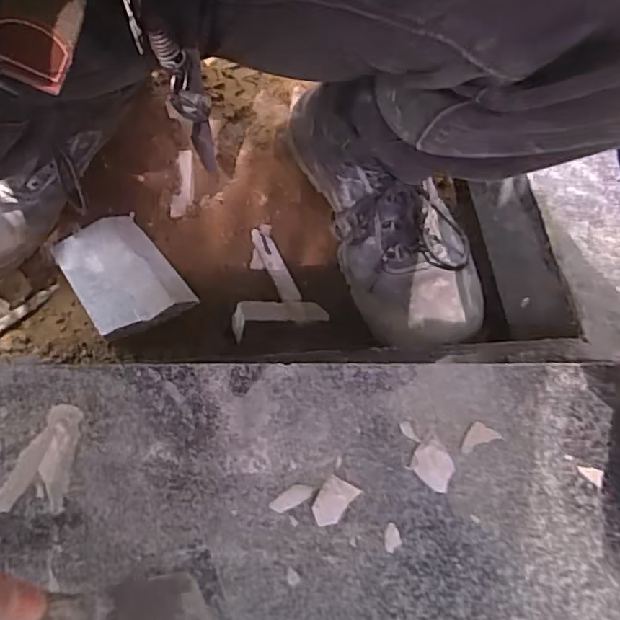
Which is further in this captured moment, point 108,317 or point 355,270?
point 355,270

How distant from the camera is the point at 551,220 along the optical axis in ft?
1.349

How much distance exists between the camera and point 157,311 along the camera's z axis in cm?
47.0

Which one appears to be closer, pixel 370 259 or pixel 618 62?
pixel 618 62

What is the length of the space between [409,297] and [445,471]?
8.17 inches

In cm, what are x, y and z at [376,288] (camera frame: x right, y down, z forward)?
(5.7, -2.2, 50.5)

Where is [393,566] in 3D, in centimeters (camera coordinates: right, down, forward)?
(3.7, 12.1, 29.0)

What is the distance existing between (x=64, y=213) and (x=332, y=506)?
41.7 centimetres

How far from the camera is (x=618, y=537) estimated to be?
31.0 centimetres

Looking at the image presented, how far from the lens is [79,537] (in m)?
0.272

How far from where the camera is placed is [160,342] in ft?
1.597

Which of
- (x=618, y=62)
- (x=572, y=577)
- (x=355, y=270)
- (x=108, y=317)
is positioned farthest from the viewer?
(x=355, y=270)

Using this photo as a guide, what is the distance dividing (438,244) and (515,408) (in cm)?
21.7

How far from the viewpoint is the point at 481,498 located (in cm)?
30.6

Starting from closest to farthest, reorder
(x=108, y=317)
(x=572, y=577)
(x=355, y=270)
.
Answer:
1. (x=572, y=577)
2. (x=108, y=317)
3. (x=355, y=270)

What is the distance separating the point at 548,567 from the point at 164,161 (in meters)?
0.473

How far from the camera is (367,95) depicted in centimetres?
36.3

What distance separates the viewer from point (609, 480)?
1.042ft

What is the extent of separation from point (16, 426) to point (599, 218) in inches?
15.84

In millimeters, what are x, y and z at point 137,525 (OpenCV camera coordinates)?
(-87, 106, 278)

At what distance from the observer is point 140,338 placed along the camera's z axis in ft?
1.582

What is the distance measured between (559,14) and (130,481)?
26.6cm

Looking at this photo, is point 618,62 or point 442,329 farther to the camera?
point 442,329
